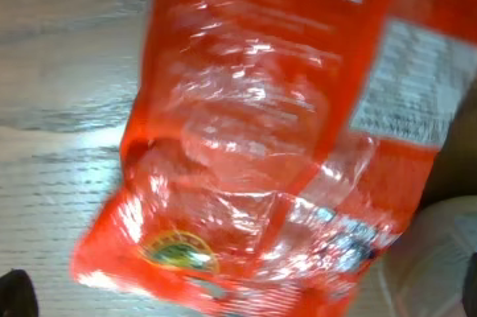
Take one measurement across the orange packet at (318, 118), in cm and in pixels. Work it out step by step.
Physical size: about 8.7 cm
Endpoints: (142, 73), (438, 149)
Size in pixels = sqrt((438 - 142)^2 + (149 - 73)^2) = 306 px
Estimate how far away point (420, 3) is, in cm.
11.0
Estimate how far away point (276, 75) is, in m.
0.113
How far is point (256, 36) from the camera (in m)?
0.109
